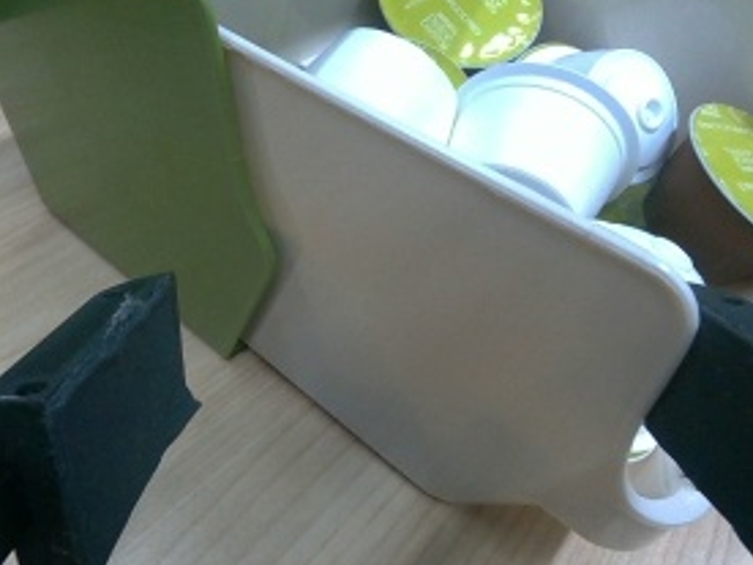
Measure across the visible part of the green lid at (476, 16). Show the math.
Real size ≈ 5.1 cm
Endpoints: (386, 16), (541, 16)
Apparent size = 541 - 386 = 155 px
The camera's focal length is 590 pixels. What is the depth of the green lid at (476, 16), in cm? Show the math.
Depth = focal length · real size / apparent size = 590 · 5.1 / 155 = 19.4 cm
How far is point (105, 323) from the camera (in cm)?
8.0
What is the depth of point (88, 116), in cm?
16.9
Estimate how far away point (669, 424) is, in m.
0.081
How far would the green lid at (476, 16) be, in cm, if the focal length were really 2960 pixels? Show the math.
Depth = focal length · real size / apparent size = 2960 · 5.1 / 155 = 97.4 cm
